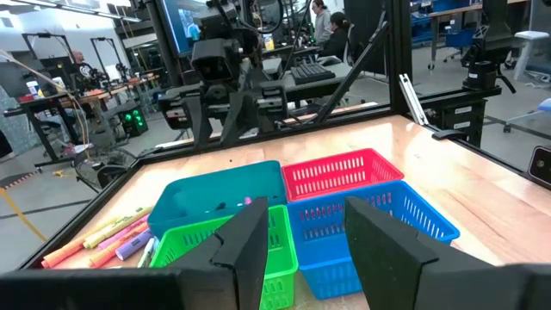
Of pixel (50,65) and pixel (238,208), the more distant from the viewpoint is pixel (50,65).
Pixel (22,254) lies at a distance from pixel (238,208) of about 2.513 meters.
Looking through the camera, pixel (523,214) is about 0.331 meters away.
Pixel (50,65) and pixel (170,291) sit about 4.549 meters from each other.
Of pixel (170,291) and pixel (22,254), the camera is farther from pixel (22,254).
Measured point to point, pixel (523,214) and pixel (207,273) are 0.423 meters apart.
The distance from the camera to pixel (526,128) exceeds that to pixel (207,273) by 2.110 meters.
